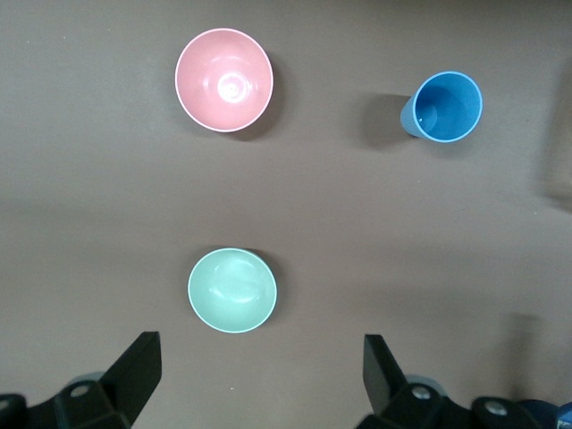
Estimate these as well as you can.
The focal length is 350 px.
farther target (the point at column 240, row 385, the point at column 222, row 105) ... the point at column 240, row 385
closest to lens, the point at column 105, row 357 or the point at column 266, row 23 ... the point at column 266, row 23
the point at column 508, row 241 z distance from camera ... 543 mm
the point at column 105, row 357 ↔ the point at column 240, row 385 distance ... 248 mm
